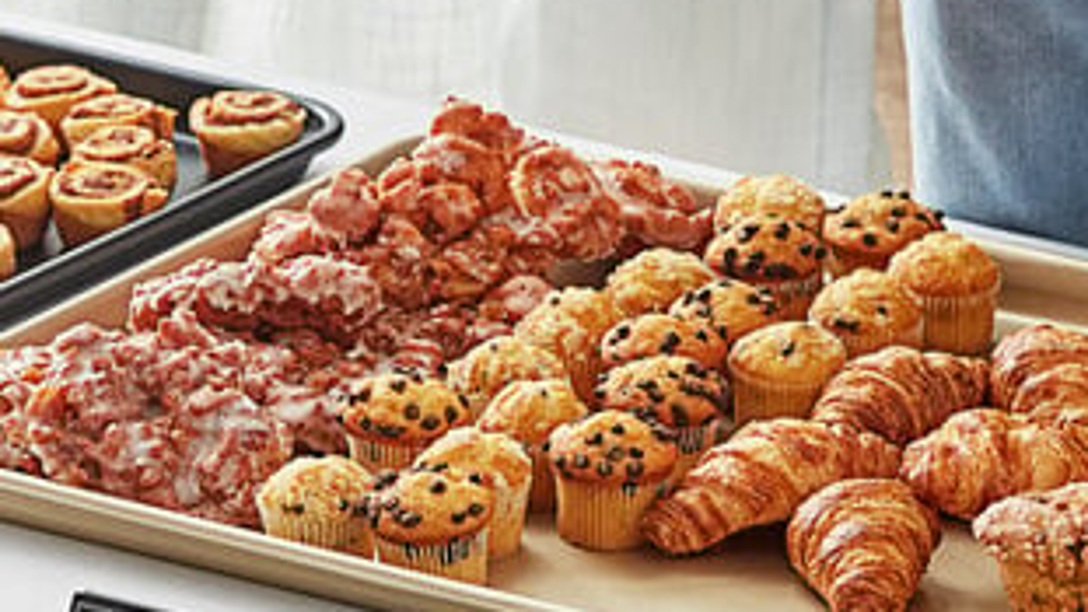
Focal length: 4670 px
distance from camera to the croissant seen at <760, 480>, in m? -> 1.78 meters
Tell me how long the croissant seen at <760, 480> is, end to end. Measure in m. -> 0.10 meters
